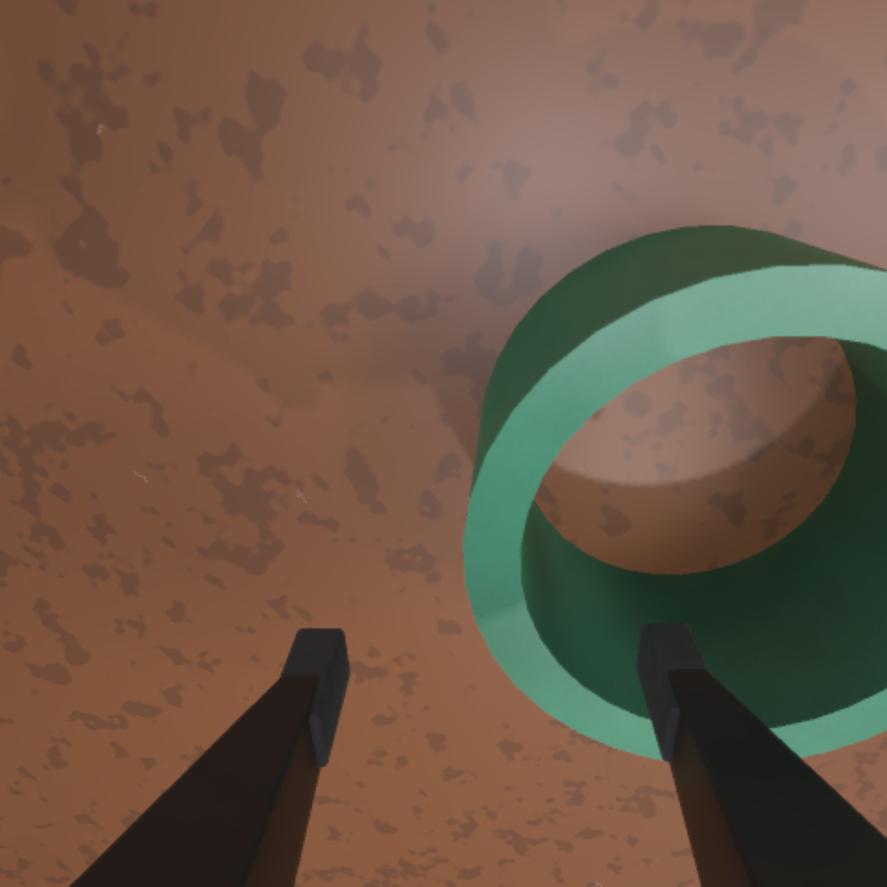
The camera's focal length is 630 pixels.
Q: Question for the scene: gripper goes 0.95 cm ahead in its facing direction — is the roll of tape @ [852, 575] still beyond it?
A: Yes.
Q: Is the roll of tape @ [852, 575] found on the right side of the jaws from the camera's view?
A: Yes.
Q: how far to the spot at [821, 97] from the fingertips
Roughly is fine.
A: About 5 in.
